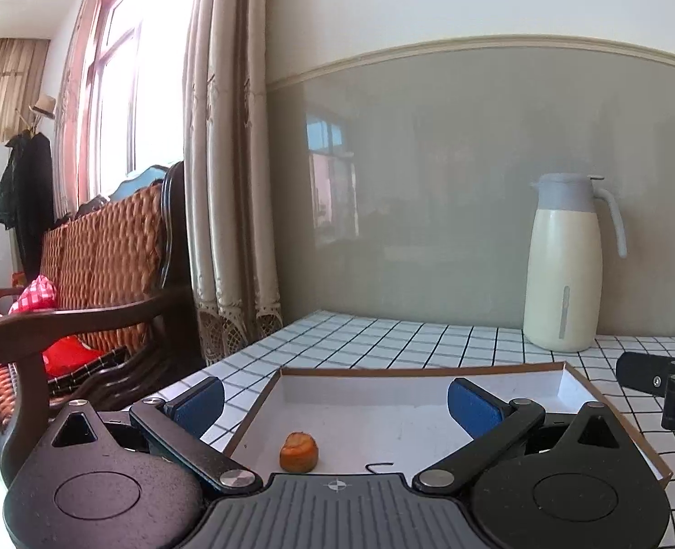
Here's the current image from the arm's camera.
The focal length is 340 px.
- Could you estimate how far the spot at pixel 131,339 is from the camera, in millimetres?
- 780 millimetres
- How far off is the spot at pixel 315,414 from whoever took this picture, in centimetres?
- 34.1 centimetres
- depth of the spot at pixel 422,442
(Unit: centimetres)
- 28.1 centimetres
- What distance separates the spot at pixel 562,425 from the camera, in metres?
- 0.076 metres
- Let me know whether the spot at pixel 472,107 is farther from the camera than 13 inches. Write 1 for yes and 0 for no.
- 1
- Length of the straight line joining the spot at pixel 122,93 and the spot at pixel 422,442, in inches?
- 73.0 inches
